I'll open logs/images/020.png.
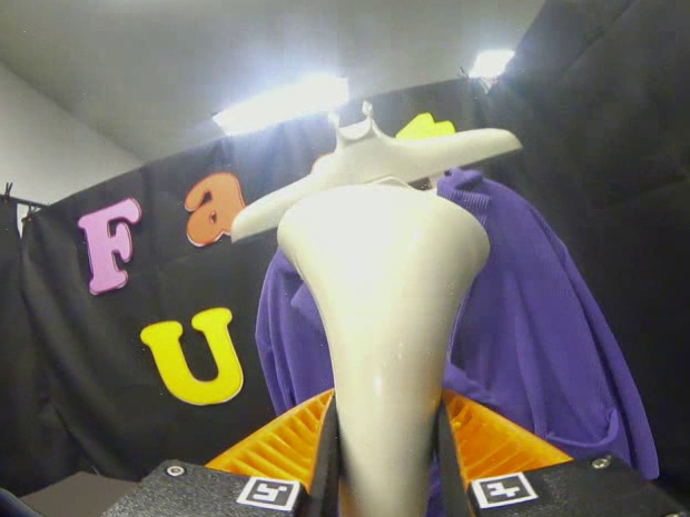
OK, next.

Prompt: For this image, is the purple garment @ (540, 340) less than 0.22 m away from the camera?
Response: No.

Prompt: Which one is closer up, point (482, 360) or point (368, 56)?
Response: point (482, 360)

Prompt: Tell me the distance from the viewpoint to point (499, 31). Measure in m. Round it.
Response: It's 2.26 m away.

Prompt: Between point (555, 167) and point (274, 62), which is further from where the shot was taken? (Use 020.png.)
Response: point (274, 62)

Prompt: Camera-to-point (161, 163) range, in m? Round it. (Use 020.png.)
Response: 1.10 m from the camera.

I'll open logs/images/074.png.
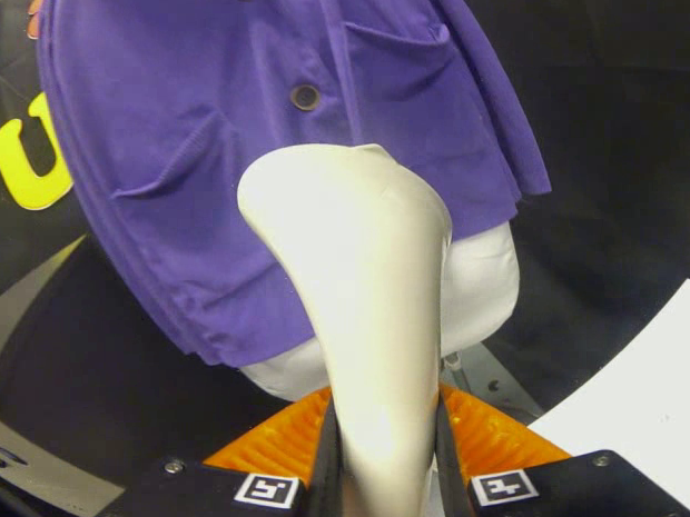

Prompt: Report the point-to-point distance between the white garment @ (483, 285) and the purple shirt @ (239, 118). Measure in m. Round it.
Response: Around 0.27 m.

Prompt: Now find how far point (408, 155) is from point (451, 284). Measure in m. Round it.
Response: About 0.14 m, straight-line.

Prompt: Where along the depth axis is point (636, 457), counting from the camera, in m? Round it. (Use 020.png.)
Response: I'd say 0.27 m.

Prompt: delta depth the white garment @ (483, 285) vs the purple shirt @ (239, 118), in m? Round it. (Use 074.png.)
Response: by 0.07 m

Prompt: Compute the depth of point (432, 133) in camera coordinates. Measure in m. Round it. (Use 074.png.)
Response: 0.27 m.

